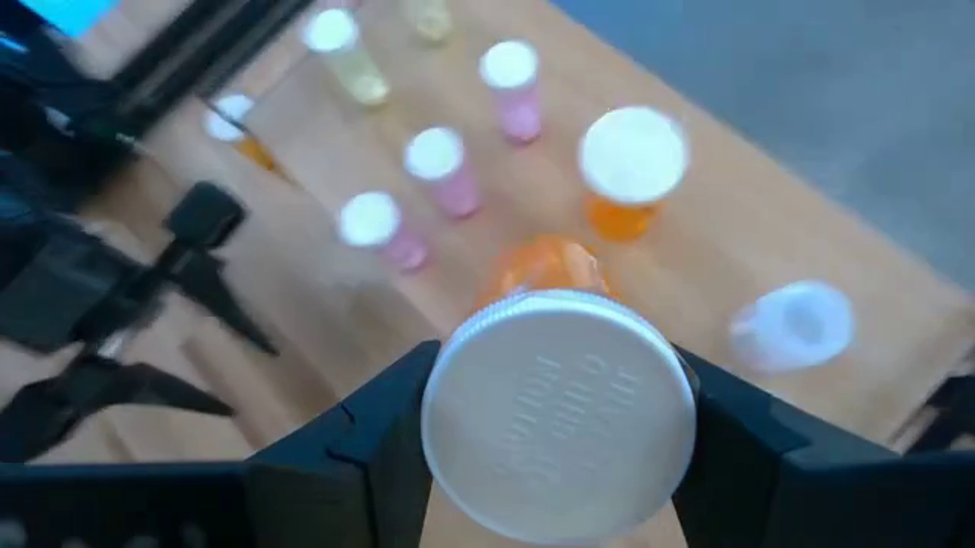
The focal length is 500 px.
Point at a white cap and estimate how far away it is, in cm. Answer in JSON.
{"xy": [555, 413], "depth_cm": 7.6}
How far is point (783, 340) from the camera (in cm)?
19.4
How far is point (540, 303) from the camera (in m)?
0.075
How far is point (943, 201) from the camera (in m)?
1.180
